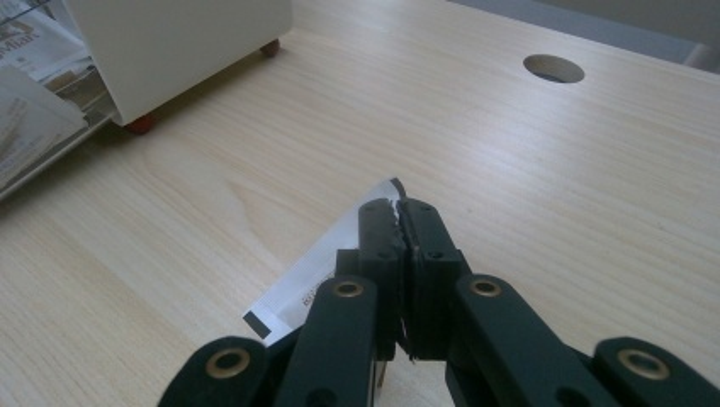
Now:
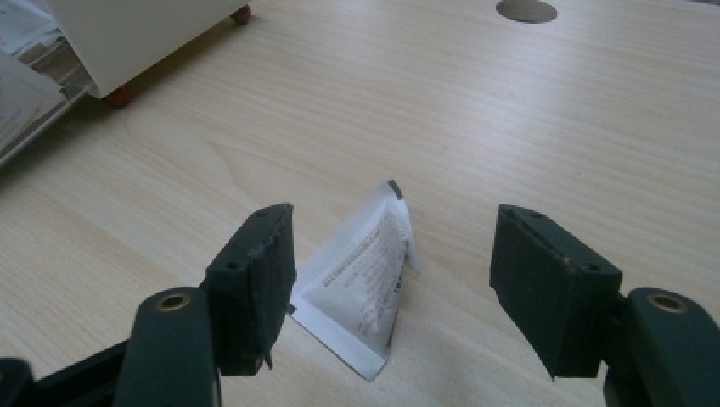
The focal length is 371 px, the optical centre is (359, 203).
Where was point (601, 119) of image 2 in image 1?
[629, 194]
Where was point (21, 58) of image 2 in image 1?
[48, 85]
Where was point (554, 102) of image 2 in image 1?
[581, 170]
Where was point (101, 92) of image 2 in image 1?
[123, 119]
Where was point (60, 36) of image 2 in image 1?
[90, 64]
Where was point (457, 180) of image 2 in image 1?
[481, 248]
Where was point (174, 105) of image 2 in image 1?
[194, 137]
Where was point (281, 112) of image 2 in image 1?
[303, 155]
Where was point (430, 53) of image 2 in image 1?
[457, 105]
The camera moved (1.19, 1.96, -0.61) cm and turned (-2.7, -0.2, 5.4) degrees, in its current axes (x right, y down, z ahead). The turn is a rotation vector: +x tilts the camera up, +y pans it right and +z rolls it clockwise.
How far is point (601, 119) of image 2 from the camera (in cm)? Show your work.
Match in image 1: (629, 194)
Lens distortion: small
With the camera's turn undone = (629, 194) rotated by (2.7, 0.2, -5.4) degrees = (629, 151)
Disparity in y = 151 - 119 = 32 px
Pixels from centre = 151 - 203 = -52 px
Depth = (focal length * move down - pixels from centre * move ahead) / disparity = (371 * 1.96 - (-52) * (-0.61)) / 32 = (727.16 - 31.72) / 32 = 695.44 / 32 = 21.7 cm
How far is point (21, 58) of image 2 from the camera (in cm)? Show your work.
Match in image 1: (48, 85)
Lens distortion: small
With the camera's turn undone = (48, 85) rotated by (2.7, 0.2, -5.4) degrees = (35, 96)
Disparity in y = 96 - 58 = 38 px
Pixels from centre = 96 - 203 = -107 px
Depth = (focal length * move down - pixels from centre * move ahead) / disparity = (371 * 1.96 - (-107) * (-0.61)) / 38 = (727.16 - 65.27) / 38 = 661.89 / 38 = 17.4 cm
